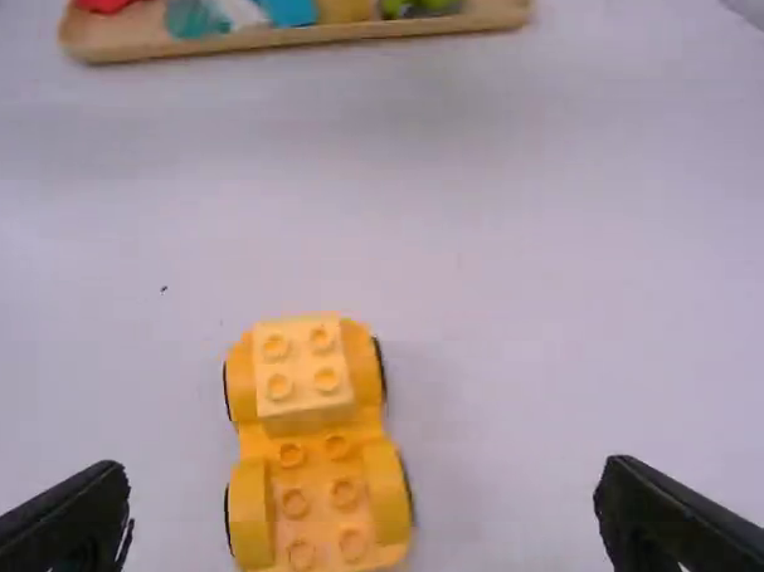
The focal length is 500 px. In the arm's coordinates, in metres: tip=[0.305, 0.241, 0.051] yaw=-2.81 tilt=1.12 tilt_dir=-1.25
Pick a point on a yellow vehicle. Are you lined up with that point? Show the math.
Yellow vehicle: at (317, 490)
Spot straight below the gripper: (365, 564)
Error right in the picture ≈ -0.016 m
Error up in the picture ≈ 0.022 m
Picture right, in the arm's axes = (cos(yaw), sin(yaw)) = (cos(-2.81), sin(-2.81)) = (-0.946, -0.326)
Picture up, in the arm's axes = (-sin(yaw), cos(yaw)) = (0.326, -0.946)
Move = error right × picture right + error up × picture up = -0.016 × (-0.946, -0.326) + 0.022 × (0.326, -0.946) = (0.022, -0.016) m
Target = tip + move = (0.305, 0.241) + (0.022, -0.016) = (0.327, 0.225) m
Distance to move = √(0.022² + (-0.016)²) = 0.027 m
Lined up (within 0.02 m)? 0.027 ≥ 0.02, so no
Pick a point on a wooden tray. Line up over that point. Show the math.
Wooden tray: at (275, 40)
Spot straight below the gripper: (365, 564)
Error right in the picture ≈ -0.066 m
Error up in the picture ≈ 0.360 m
Picture right, in the arm's axes = (cos(yaw), sin(yaw)) = (cos(-2.81), sin(-2.81)) = (-0.946, -0.326)
Picture up, in the arm's axes = (-sin(yaw), cos(yaw)) = (0.326, -0.946)
Move = error right × picture right + error up × picture up = -0.066 × (-0.946, -0.326) + 0.360 × (0.326, -0.946) = (0.180, -0.319) m
Target = tip + move = (0.305, 0.241) + (0.180, -0.319) = (0.485, -0.078) m
Distance to move = √(0.180² + (-0.319)²) = 0.366 m
Lined up before moving (within 0.02 m)? 0.366 ≥ 0.02, so no
